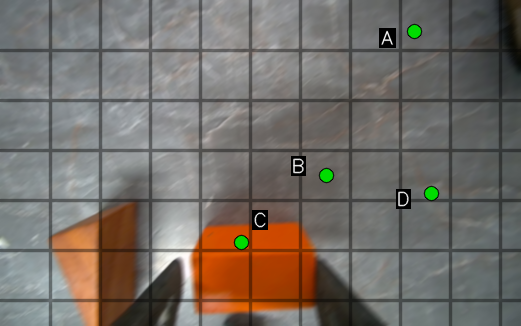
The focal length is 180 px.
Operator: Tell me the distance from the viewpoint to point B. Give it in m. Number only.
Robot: 0.112
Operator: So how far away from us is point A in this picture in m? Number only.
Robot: 0.103
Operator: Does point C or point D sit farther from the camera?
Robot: point D
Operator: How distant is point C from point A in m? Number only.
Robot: 0.144
